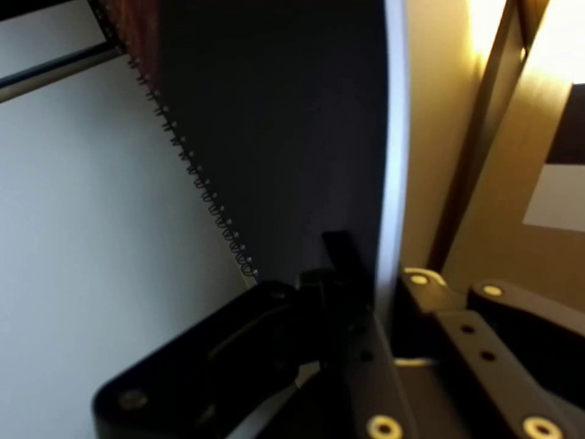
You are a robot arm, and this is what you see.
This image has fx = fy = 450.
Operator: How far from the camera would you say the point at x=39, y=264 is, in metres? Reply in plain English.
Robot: I'd say 1.27 m.
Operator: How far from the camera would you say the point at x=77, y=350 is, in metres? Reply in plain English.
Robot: I'd say 1.37 m.
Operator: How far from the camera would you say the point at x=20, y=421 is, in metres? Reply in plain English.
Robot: I'd say 1.27 m.
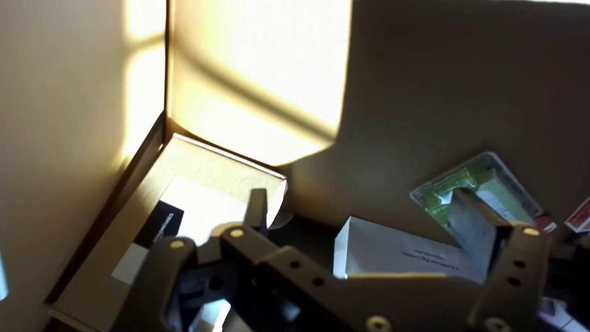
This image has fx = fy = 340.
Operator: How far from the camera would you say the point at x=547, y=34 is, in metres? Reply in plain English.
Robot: I'd say 0.29 m.
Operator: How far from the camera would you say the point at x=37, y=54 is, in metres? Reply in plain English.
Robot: I'd say 0.25 m.
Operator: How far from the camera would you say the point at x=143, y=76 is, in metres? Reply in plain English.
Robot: I'd say 0.40 m.
